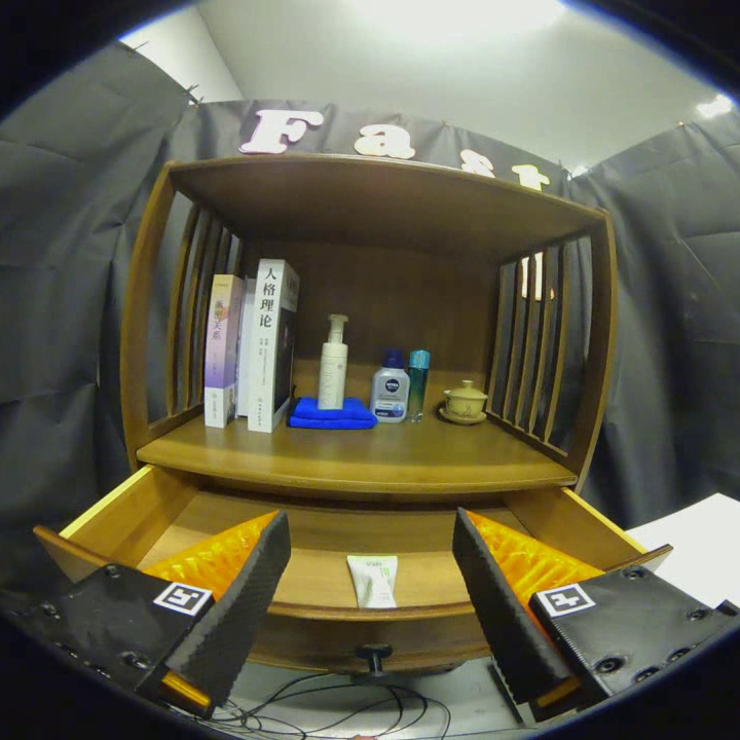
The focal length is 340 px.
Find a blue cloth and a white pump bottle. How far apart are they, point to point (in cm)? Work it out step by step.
Blue cloth: pixel (310, 417), depth: about 48.6 cm
White pump bottle: pixel (333, 363), depth: about 54.3 cm
Gap across the image: about 9.9 cm
Depth gap = 54.3 - 48.6 = 5.7 cm
Distance = sqrt(gap across the image^2 + depth gap^2) = sqrt(9.9^2 + 5.7^2) = 11.4 cm
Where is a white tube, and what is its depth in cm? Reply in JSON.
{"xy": [369, 566], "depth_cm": 30.0}
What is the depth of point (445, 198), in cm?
37.1
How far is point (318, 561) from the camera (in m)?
0.316
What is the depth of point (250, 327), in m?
0.460
